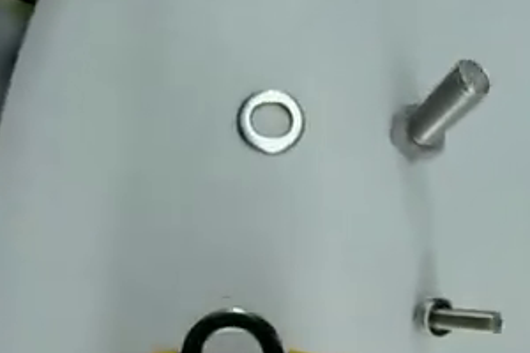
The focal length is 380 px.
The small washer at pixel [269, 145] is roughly 33 mm across.
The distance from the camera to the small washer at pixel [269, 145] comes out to 188 mm.
